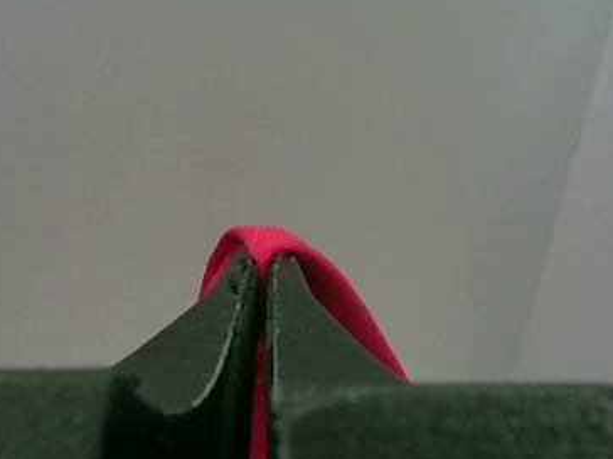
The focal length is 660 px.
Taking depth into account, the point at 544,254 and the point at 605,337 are 17.0 cm apart.
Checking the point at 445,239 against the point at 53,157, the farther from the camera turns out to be the point at 445,239.
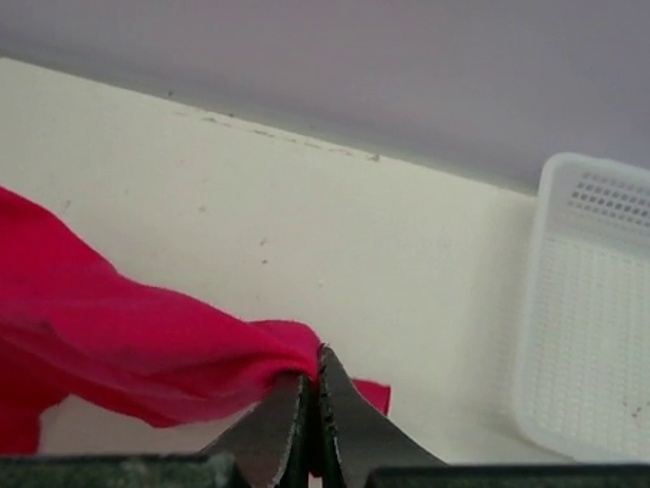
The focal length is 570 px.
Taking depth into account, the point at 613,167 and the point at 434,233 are 21.3 cm apart.
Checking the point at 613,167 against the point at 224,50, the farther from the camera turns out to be the point at 224,50.
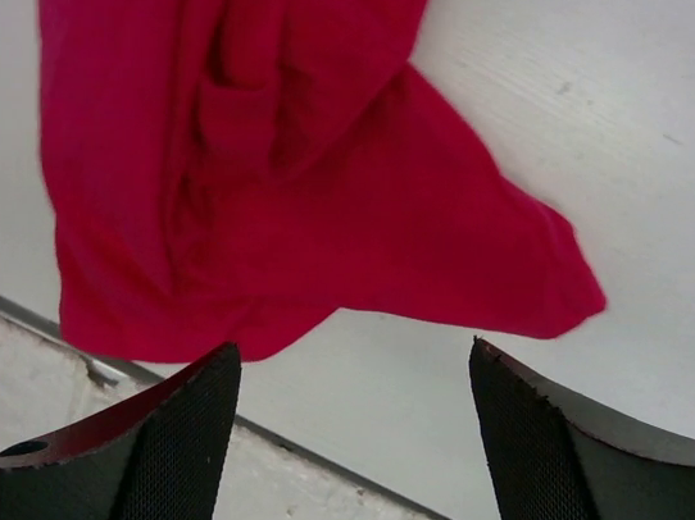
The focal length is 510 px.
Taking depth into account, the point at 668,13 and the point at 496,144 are 9.8 cm apart.
